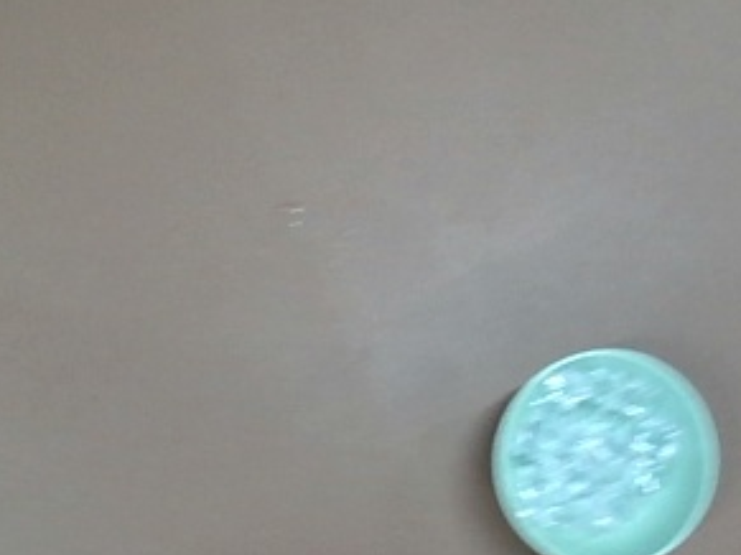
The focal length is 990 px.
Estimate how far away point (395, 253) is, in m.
0.64
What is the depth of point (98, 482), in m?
0.62
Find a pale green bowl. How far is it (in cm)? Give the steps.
Location: (668, 515)
Opposite edges: (492, 460), (719, 460)
Size in the image = 719 - 492 = 227 px
True size ≈ 14.0 cm
Depth = focal length × true size / size in the image = 990 × 14.0 / 227 = 61.1 cm
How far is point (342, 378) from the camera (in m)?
0.64
